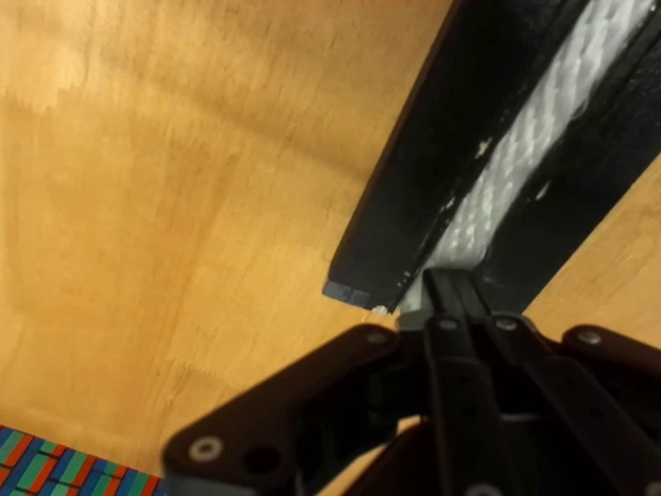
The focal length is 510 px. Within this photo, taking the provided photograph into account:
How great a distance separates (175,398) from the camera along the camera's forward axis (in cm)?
33.3

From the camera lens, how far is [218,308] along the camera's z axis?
27.7cm

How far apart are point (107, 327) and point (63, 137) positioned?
0.12m

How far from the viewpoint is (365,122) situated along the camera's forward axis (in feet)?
0.66

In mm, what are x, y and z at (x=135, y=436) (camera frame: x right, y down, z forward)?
(-138, 134, 367)

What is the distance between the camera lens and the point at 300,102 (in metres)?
0.20

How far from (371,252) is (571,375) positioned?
0.267 ft

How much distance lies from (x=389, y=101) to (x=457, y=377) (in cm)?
12.7

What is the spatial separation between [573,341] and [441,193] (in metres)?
0.06

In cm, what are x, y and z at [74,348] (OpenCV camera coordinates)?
(-15.5, 6.1, 31.6)

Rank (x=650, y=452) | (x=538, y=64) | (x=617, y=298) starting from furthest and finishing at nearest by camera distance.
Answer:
(x=617, y=298) → (x=538, y=64) → (x=650, y=452)

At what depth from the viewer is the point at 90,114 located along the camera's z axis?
0.22 m

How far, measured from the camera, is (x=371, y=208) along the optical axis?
15.8cm

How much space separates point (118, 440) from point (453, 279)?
31.8cm

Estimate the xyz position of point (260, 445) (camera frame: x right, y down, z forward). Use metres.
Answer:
(-0.012, 0.034, 0.087)

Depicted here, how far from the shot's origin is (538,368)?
0.10 m

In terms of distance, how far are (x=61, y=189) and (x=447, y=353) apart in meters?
0.21

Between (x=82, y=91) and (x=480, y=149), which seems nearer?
(x=480, y=149)

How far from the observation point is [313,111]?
0.659 feet

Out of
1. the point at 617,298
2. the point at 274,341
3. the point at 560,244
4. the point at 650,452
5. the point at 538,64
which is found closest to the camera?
the point at 650,452

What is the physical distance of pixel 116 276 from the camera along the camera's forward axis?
27.3cm

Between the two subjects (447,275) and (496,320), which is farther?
(447,275)

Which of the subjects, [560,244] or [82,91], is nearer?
[560,244]
